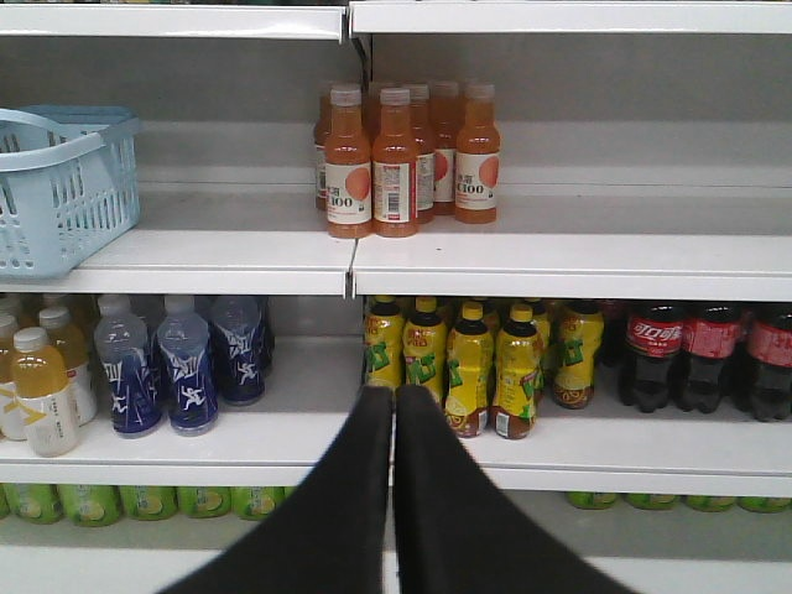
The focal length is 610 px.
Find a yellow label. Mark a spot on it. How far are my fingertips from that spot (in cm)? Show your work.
Where the fingertips would meet: pixel (394, 431), depth: about 12.0 cm
Yellow label: pixel (425, 340), depth: about 89.2 cm
Forward = object depth - fingertip depth = 89.2 - 12.0 = 77.2 cm
Right of the fingertips: about 4.6 cm
Down from the fingertips: about 6.1 cm
Straight-line distance = sqrt(forward^2 + right^2 + down^2) = sqrt(77.2^2 + 4.6^2 + 6.1^2) = 77.6 cm
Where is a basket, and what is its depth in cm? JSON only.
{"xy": [69, 201], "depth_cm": 71.6}
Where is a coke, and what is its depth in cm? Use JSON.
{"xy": [656, 321], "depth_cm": 91.8}
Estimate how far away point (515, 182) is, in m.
1.057
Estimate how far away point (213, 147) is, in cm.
104.9
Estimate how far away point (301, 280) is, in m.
0.758
